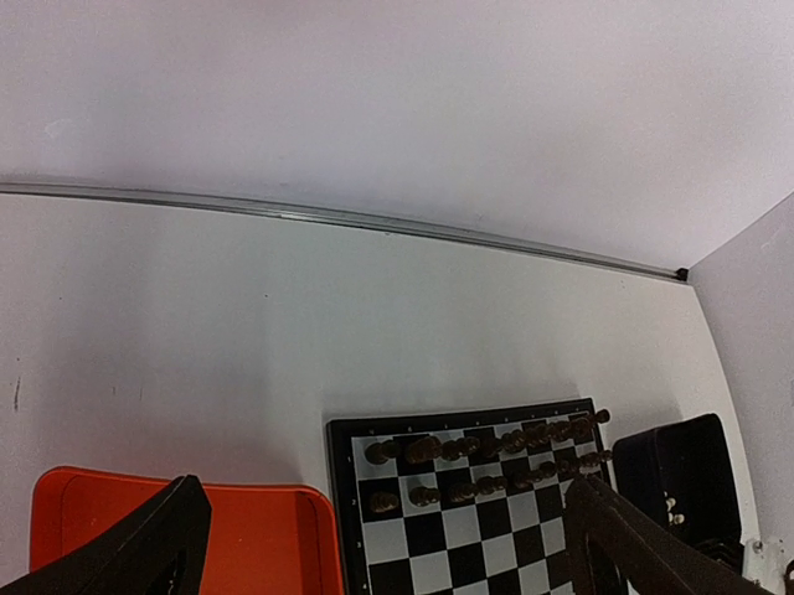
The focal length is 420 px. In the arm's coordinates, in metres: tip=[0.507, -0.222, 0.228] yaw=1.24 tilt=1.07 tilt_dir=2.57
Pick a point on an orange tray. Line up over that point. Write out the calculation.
Orange tray: at (274, 544)
Going straight down, the gripper lands at: (263, 519)
Gap right in the image ≈ 0.009 m
Gap up in the image ≈ -0.018 m
Image right, in the arm's axes = (cos(yaw), sin(yaw)) = (cos(1.24), sin(1.24)) = (0.325, 0.946)
Image up, in the arm's axes = (-sin(yaw), cos(yaw)) = (-0.946, 0.325)
Move = gap right × image right + gap up × image up = 0.009 × (0.325, 0.946) + (-0.018) × (-0.946, 0.325) = (0.020, 0.003) m
New position = tip + move = (0.507, -0.222) + (0.020, 0.003) = (0.527, -0.219) m
Distance to move = √(0.020² + 0.003²) = 0.02022 m
Lined up to begin with (within 0.02 m)? 0.02022 ≥ 0.02, so no
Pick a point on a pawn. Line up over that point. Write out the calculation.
Pawn: at (381, 501)
Going straight down, the gripper lands at: (263, 519)
Gap right in the image ≈ 0.074 m
Gap up in the image ≈ 0.017 m
Image right, in the arm's axes = (cos(yaw), sin(yaw)) = (cos(1.24), sin(1.24)) = (0.325, 0.946)
Image up, in the arm's axes = (-sin(yaw), cos(yaw)) = (-0.946, 0.325)
Move = gap right × image right + gap up × image up = 0.074 × (0.325, 0.946) + 0.017 × (-0.946, 0.325) = (0.008, 0.076) m
New position = tip + move = (0.507, -0.222) + (0.008, 0.076) = (0.515, -0.146) m
Distance to move = √(0.008² + 0.076²) = 0.076 m
Lined up to begin with (within 0.02 m)? 0.076 ≥ 0.02, so no
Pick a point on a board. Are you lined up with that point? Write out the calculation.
Board: at (494, 544)
Going straight down, the gripper lands at: (263, 519)
Gap right in the image ≈ 0.180 m
Gap up in the image ≈ -0.020 m
Image right, in the arm's axes = (cos(yaw), sin(yaw)) = (cos(1.24), sin(1.24)) = (0.325, 0.946)
Image up, in the arm's axes = (-sin(yaw), cos(yaw)) = (-0.946, 0.325)
Move = gap right × image right + gap up × image up = 0.180 × (0.325, 0.946) + (-0.020) × (-0.946, 0.325) = (0.077, 0.164) m
New position = tip + move = (0.507, -0.222) + (0.077, 0.164) = (0.584, -0.058) m
Distance to move = √(0.077² + 0.164²) = 0.181 m
Lined up (within 0.02 m)? 0.181 ≥ 0.02, so no
